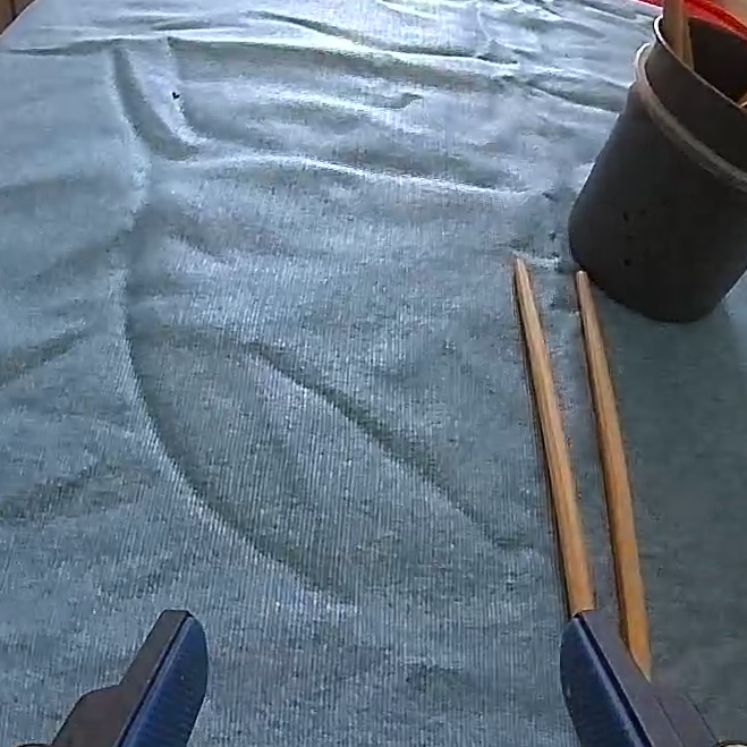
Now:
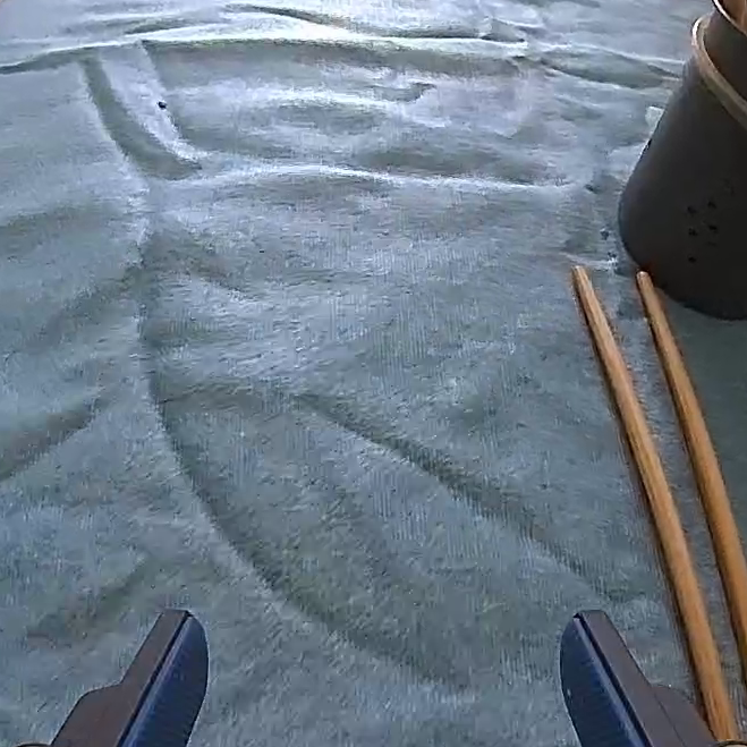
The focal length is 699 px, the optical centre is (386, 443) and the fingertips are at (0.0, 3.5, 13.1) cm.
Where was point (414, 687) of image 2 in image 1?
[304, 592]
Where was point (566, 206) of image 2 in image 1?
[519, 209]
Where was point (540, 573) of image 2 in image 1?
[434, 513]
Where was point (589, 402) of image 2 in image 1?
[508, 377]
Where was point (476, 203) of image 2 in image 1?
[435, 200]
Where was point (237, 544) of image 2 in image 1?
[174, 456]
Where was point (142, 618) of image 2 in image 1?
[86, 509]
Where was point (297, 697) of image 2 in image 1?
[202, 586]
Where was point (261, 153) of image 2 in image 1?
[253, 143]
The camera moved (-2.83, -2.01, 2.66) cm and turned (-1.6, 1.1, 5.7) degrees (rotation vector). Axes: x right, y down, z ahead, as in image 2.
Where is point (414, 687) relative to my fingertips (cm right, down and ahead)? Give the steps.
Match in image 1: (304, 592)
Lens distortion: small
With the camera's turn undone = (304, 592) rotated by (1.6, -1.1, -5.7) degrees = (305, 580)
Shift in x = 305 - 414 = -109 px
Pixels from centre = 305 - 386 = -81 px
Depth = (focal length * move right - pixels from centre * move ahead) / shift = (699 * (-2.83) - (-81) * 2.66) / (-109) = (-1978.17 - (-215.46)) / (-109) = -1762.71 / (-109) = 16.2 cm
Right of the camera ~ 0.7 cm
Down from the camera ~ 5.9 cm
Offset = (right, down, depth) - fingertips = (0.7, 5.9, 16.2) - (0.0, 3.5, 13.1) = (0.7, 2.4, 3.1) cm
Between the fingers? no
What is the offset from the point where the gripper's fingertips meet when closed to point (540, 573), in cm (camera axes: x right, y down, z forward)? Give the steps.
Match in image 1: (434, 513)
Lens distortion: small
With the camera's turn undone = (434, 513) rotated by (1.6, -1.1, -5.7) degrees = (426, 489)
Shift in x = 426 - 540 = -114 px
Pixels from centre = 426 - 386 = 40 px
Depth = (focal length * move right - pixels from centre * move ahead) / shift = (699 * (-2.83) - 40 * 2.66) / (-114) = (-1978.17 - 106.4) / (-114) = -2084.57 / (-114) = 18.3 cm
Right of the camera = (x - centre x) * depth / focal length = (540 - 386) * 18.3 / 699 = 4.0 cm
Down from the camera = (y - centre y) * depth / focal length = (573 - 443) * 18.3 / 699 = 3.4 cm
Offset = (right, down, depth) - fingertips = (4.0, 3.4, 18.3) - (0.0, 3.5, 13.1) = (4.0, -0.1, 5.2) cm
Between the fingers? no
